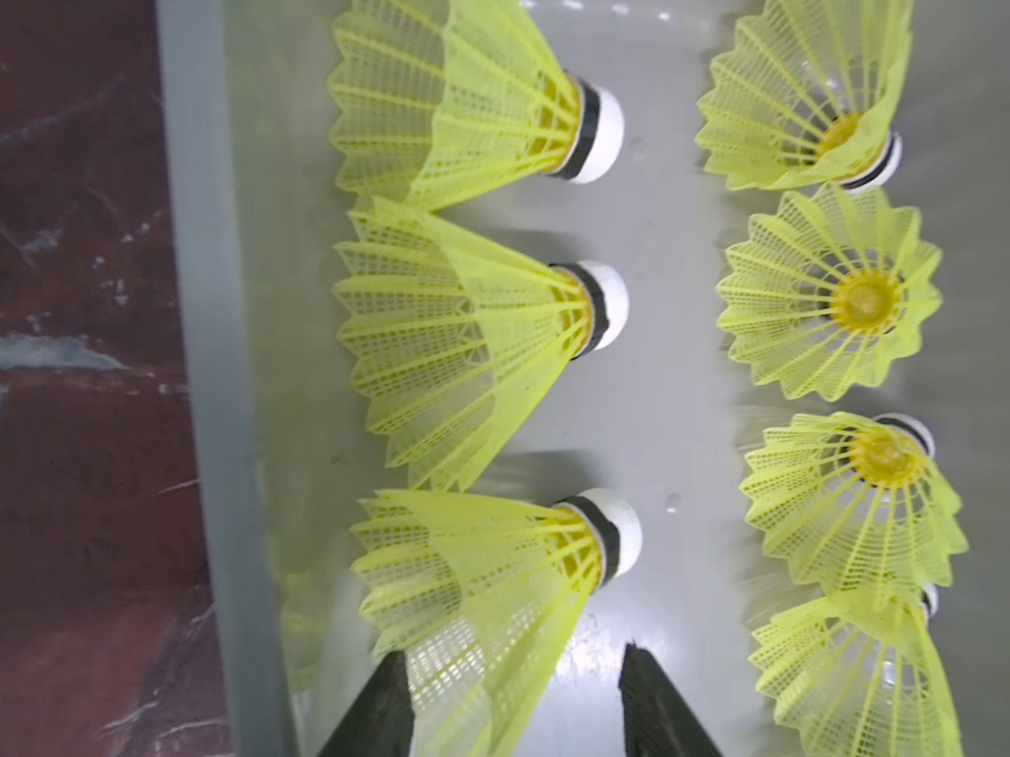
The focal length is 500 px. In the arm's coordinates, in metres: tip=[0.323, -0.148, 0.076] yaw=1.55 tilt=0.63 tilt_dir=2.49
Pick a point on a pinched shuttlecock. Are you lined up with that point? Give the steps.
Pinched shuttlecock: at (469, 313)
Going straight down, the gripper lands at: (509, 662)
Gap right in the image ≈ -0.008 m
Gap up in the image ≈ 0.064 m
Image right, in the arm's axes = (cos(yaw), sin(yaw)) = (cos(1.55), sin(1.55)) = (0.021, 1.000)
Image up, in the arm's axes = (-sin(yaw), cos(yaw)) = (-1.000, 0.021)
Move = gap right * image right + gap up * image up = -0.008 * (0.021, 1.000) + 0.064 * (-1.000, 0.021) = (-0.064, -0.007) m
Goal = tip + move = (0.323, -0.148) + (-0.064, -0.007) = (0.259, -0.155) m
Distance to move = sqrt((-0.064)^2 + (-0.007)^2) = 0.064 m
Lined up (within 0.02 m)? 0.064 >= 0.02, so no
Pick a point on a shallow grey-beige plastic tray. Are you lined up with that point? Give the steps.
Shallow grey-beige plastic tray: at (648, 419)
Going straight down, the gripper lands at: (509, 662)
Gap right in the image ≈ 0.073 m
Gap up in the image ≈ 0.042 m
Image right, in the arm's axes = (cos(yaw), sin(yaw)) = (cos(1.55), sin(1.55)) = (0.021, 1.000)
Image up, in the arm's axes = (-sin(yaw), cos(yaw)) = (-1.000, 0.021)
Move = gap right * image right + gap up * image up = 0.073 * (0.021, 1.000) + 0.042 * (-1.000, 0.021) = (-0.040, 0.074) m
Goal = tip + move = (0.323, -0.148) + (-0.040, 0.074) = (0.283, -0.074) m
Distance to move = sqrt((-0.040)^2 + 0.074^2) = 0.084 m
Lined up (within 0.02 m)? 0.084 >= 0.02, so no
